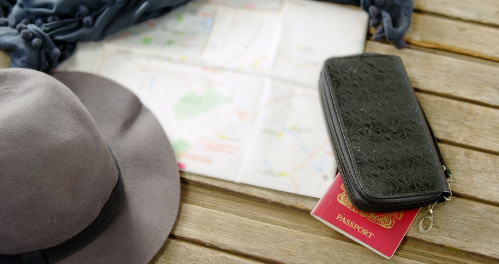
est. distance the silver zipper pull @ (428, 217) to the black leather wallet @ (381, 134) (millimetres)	93
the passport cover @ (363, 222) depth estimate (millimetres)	615
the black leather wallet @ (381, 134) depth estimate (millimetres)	631
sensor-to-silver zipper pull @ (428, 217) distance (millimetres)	627
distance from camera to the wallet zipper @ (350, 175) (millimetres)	614
